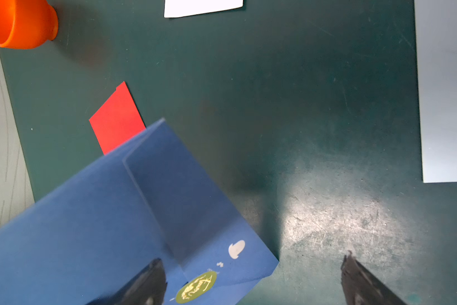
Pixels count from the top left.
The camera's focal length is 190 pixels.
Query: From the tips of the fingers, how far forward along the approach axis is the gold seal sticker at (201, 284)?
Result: Around 0.9 in
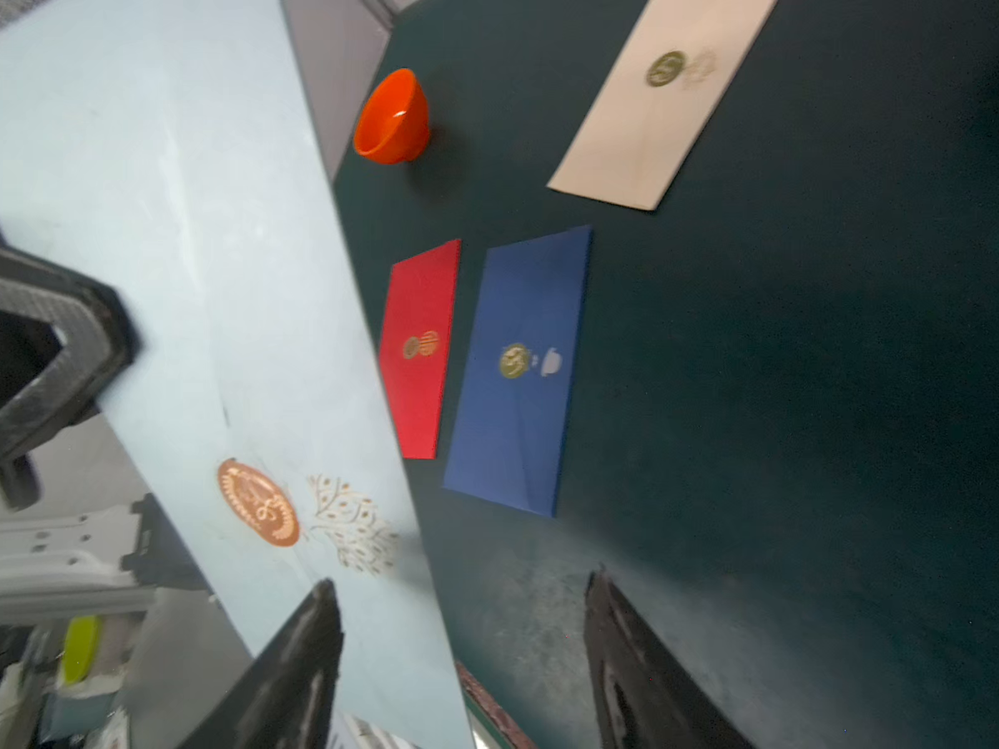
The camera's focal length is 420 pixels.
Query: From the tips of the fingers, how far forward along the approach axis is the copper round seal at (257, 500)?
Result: Around 1.4 in
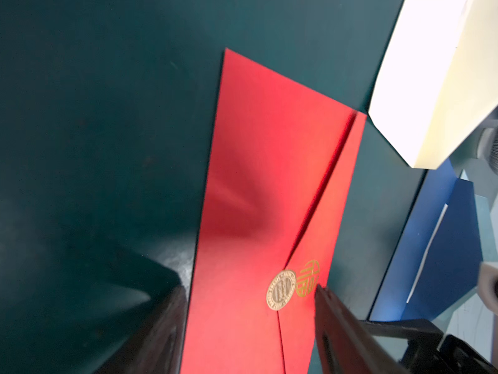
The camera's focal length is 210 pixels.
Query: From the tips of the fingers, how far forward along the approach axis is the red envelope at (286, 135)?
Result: Around 1.8 in
